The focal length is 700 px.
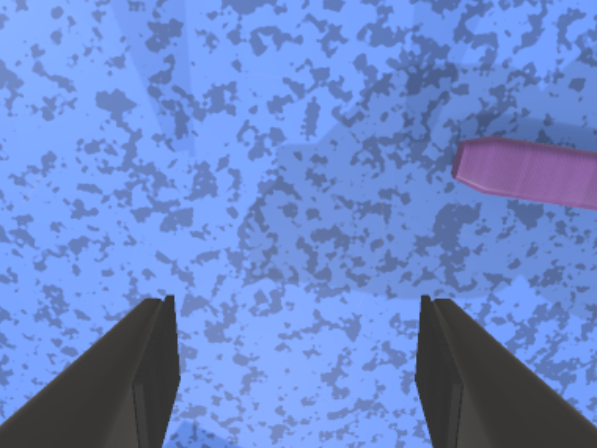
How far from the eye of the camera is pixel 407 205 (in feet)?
0.47

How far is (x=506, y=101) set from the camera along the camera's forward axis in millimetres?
136

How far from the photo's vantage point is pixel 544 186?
0.14 meters

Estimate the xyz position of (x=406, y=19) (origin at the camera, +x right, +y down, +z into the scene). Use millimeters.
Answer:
(20, -37, 129)

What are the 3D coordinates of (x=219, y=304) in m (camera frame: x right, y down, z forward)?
(-0.017, 0.017, 0.152)

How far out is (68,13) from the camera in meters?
0.13

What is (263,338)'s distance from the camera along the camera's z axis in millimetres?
156

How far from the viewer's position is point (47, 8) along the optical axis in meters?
0.13

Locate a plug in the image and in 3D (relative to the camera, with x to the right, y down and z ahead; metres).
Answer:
(553,175), at (0.049, -0.009, 0.136)

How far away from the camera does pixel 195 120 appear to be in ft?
0.44

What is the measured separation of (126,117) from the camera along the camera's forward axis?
13.4cm

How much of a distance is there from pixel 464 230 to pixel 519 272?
17mm
